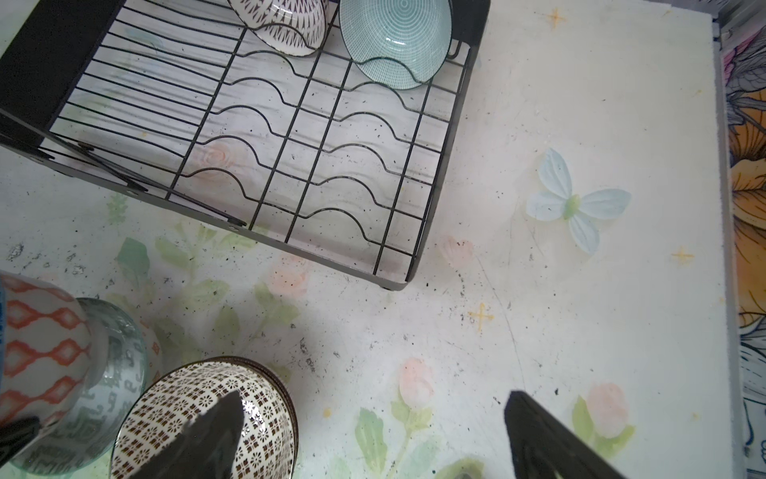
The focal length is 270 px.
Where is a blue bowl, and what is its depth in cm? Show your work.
Location: (397, 34)
Endpoints: (345, 44), (449, 44)
Span in pixels = 449 − 345 = 104 px
Actual span ≈ 10.8 cm
Depth = focal length × actual span / span in pixels = 270 × 10.8 / 104 = 28.0 cm
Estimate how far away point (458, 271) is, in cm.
28.0
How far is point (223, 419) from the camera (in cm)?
7.7
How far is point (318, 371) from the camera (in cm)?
26.0
